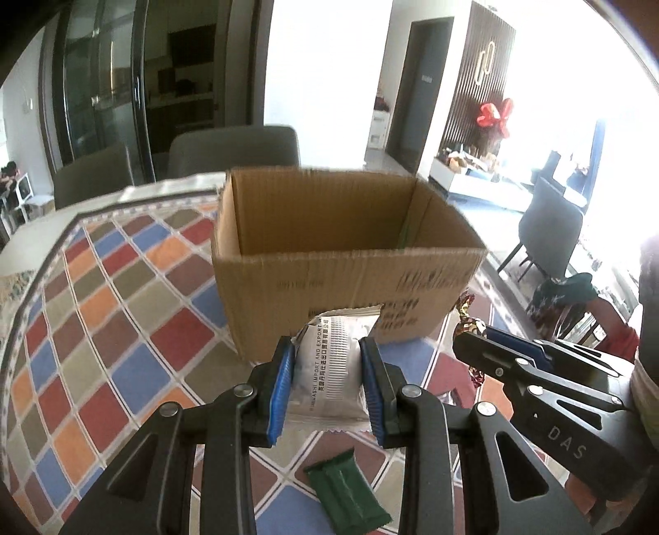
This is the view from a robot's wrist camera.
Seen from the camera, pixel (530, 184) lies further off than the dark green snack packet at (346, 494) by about 2307 mm.
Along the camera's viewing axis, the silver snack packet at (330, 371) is 97 mm out.
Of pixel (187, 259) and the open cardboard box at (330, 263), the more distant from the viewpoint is pixel (187, 259).
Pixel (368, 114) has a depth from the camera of 1187 mm.
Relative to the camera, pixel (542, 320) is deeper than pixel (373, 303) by 268 mm.
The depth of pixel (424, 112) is 2415 mm.
